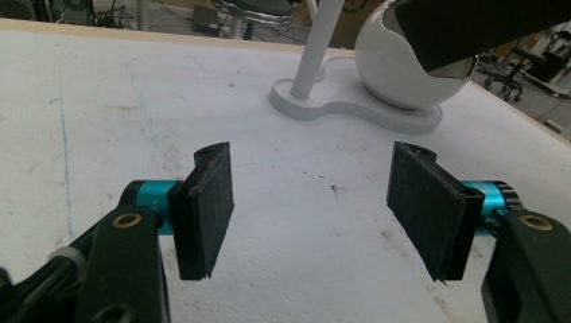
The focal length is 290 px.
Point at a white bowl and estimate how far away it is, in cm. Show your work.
Position in the image: (411, 89)
Opposite edges: (359, 33), (453, 94)
Size in pixels = √((453 − 359)² + (94 − 33)²) = 112 px
Real size ≈ 12.4 cm
Depth = focal length × real size ÷ size in pixels = 290 × 12.4 ÷ 112 = 32.1 cm
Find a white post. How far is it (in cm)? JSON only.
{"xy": [307, 72], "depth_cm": 28.3}
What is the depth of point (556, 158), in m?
0.419
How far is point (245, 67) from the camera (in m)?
0.344
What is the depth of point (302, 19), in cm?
272.5
